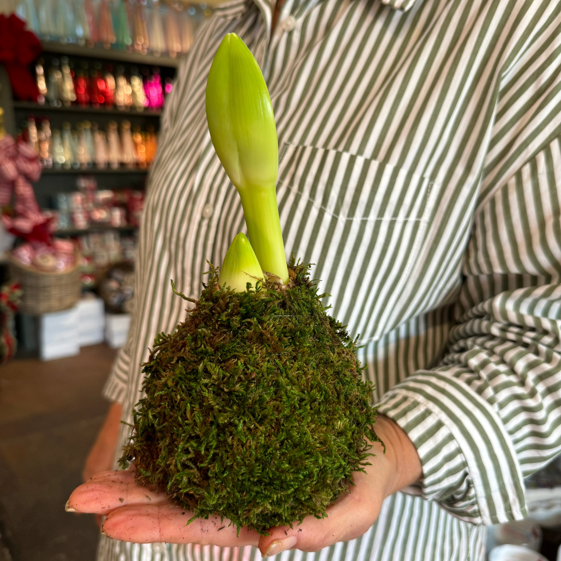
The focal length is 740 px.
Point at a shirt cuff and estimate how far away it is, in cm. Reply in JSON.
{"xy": [459, 448], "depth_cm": 38.3}
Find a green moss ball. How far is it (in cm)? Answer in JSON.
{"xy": [254, 406], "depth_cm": 33.8}
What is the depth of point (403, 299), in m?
0.406
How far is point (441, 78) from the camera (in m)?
0.391
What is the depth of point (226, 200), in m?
0.418
